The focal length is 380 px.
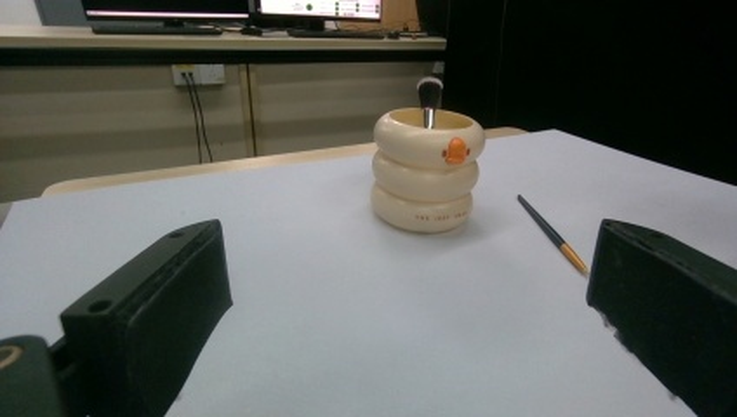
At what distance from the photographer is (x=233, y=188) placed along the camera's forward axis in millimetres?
418

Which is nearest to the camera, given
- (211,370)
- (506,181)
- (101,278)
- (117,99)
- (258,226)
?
(211,370)

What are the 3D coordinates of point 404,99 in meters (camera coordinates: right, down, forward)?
(0.173, -0.537, 1.863)

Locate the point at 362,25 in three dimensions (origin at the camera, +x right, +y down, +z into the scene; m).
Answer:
(-0.035, -0.932, 1.909)

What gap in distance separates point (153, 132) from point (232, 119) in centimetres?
27.8

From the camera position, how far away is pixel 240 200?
39.2 centimetres

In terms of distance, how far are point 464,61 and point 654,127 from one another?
2.217 ft

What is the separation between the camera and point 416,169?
0.324 m

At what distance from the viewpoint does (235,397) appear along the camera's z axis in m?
0.197

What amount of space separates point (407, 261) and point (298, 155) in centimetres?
33.1

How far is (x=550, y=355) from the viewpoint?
9.07 inches

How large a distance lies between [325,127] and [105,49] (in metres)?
0.924

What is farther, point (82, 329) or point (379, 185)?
point (379, 185)

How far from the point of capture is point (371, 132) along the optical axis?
6.055 ft

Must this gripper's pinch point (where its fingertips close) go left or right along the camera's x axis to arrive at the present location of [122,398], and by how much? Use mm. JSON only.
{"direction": "left", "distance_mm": 47}

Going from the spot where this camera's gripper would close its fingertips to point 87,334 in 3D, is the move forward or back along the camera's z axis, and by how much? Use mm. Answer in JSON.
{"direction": "back", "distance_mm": 59}

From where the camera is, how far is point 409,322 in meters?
0.250

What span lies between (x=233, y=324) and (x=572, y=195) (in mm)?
397

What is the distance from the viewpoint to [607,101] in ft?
3.905

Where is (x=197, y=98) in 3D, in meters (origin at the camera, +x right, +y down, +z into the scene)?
(-0.625, -0.402, 1.364)

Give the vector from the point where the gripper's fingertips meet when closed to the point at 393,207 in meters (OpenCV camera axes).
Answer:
(0.013, -0.008, 0.232)

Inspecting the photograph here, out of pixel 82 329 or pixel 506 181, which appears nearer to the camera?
pixel 82 329

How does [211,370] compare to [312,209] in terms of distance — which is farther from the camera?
[312,209]

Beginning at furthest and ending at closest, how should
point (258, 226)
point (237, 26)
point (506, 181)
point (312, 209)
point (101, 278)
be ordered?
1. point (237, 26)
2. point (506, 181)
3. point (312, 209)
4. point (258, 226)
5. point (101, 278)

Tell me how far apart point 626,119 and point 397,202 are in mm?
1137

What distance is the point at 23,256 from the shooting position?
0.965 ft

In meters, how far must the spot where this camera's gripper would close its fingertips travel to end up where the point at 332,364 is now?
0.137
